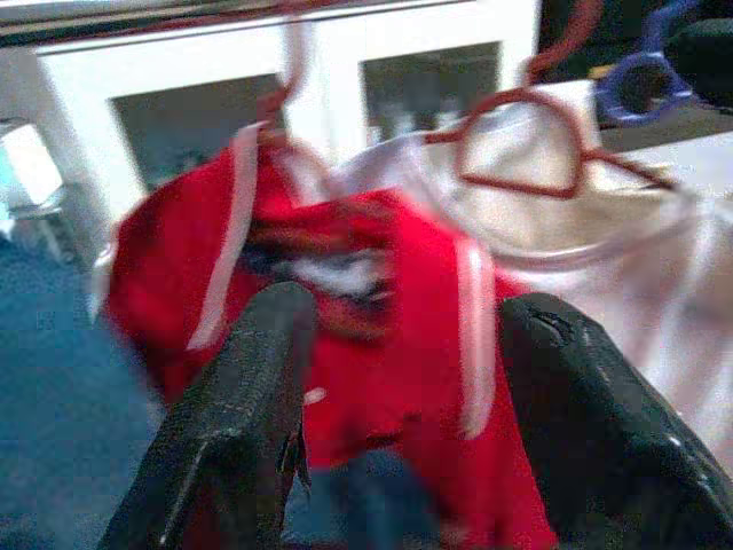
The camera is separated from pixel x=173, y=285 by 29 cm.
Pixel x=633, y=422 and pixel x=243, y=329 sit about 6 cm from each other.
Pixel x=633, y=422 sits 6 cm from the camera.
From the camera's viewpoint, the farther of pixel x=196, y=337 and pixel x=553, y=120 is pixel x=553, y=120.
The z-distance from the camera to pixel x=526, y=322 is 9 cm.
